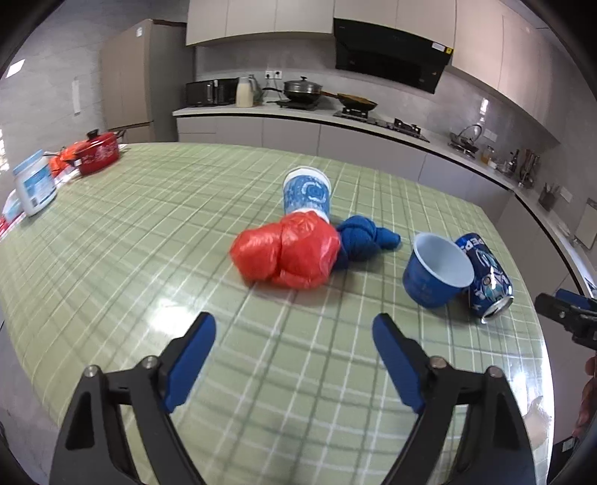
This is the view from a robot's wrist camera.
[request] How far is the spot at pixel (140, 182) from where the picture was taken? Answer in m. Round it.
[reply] 0.38 meters
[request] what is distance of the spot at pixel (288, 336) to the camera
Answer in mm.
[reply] 189 millimeters
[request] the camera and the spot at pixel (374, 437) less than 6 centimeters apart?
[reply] nope
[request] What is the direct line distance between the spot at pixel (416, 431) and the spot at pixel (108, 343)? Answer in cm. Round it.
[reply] 24 centimeters
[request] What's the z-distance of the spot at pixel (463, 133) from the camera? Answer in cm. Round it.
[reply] 134 centimeters
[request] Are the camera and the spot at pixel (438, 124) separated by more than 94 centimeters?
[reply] yep
